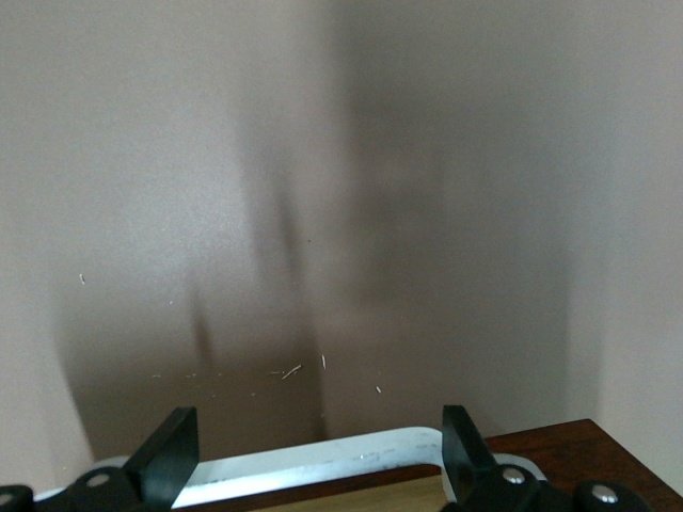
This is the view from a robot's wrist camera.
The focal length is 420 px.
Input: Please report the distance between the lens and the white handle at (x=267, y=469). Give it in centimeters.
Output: The depth is 14.6 centimeters.
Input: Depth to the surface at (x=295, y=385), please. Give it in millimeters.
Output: The depth is 298 millimeters.
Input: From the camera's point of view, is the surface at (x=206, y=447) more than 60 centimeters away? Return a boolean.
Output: false
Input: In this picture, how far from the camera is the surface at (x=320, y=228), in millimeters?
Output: Depth: 273 millimeters.
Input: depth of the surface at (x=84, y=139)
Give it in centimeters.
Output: That's 24.4 centimeters.
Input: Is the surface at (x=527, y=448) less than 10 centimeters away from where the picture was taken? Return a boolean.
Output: false
